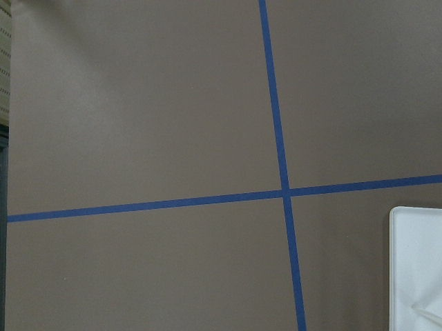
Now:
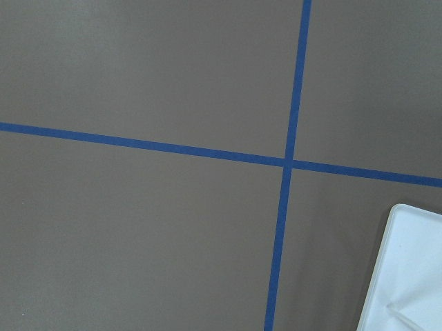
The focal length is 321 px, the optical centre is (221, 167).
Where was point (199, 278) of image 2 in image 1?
[230, 316]
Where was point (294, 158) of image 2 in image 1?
[290, 187]
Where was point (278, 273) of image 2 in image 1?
[301, 296]
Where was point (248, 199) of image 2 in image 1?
[258, 233]
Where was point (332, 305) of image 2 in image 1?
[360, 317]
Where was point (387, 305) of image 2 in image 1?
[412, 306]
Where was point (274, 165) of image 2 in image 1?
[274, 197]
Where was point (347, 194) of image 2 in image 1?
[345, 209]
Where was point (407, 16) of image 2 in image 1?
[356, 45]
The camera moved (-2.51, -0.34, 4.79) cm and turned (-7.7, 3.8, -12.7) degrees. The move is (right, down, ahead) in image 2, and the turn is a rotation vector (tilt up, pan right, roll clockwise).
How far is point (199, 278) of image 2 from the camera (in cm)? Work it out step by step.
In image 1: (230, 316)
Lens distortion: small
With the camera's turn undone = (230, 316) rotated by (7.7, -3.8, 12.7) degrees = (182, 263)
Parallax in x = 182 - 199 = -17 px
Pixels from centre = 182 - 221 = -39 px
Depth = (focal length · move right - pixels from centre · move ahead) / parallax = (321 · (-2.51) - (-39) · 4.79) / (-17) = (-805.71 - (-186.81)) / (-17) = -618.9 / (-17) = 36.4 cm
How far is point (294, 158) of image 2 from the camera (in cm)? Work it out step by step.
In image 1: (290, 187)
Lens distortion: small
With the camera's turn undone = (290, 187) rotated by (7.7, -3.8, 12.7) degrees = (267, 156)
Parallax in x = 267 - 294 = -27 px
Pixels from centre = 267 - 221 = 46 px
Depth = (focal length · move right - pixels from centre · move ahead) / parallax = (321 · (-2.51) - 46 · 4.79) / (-27) = (-805.71 - 220.34) / (-27) = -1026.05 / (-27) = 38.0 cm
